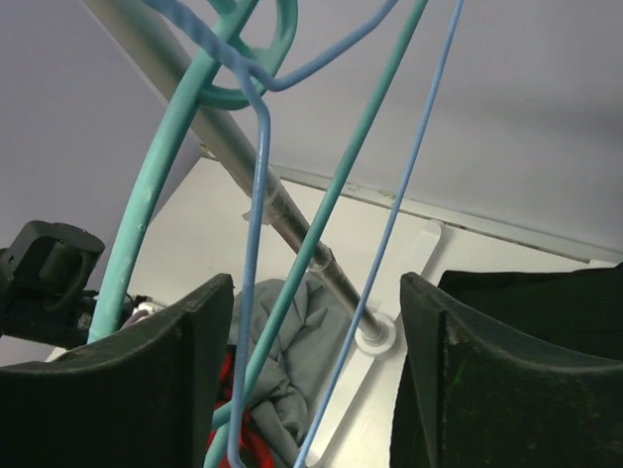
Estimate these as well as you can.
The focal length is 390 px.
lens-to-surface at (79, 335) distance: 40.7 cm
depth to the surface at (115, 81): 75.3 cm
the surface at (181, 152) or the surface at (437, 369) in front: The surface at (437, 369)
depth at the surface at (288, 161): 76.7 cm
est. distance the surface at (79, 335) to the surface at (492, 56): 49.9 cm
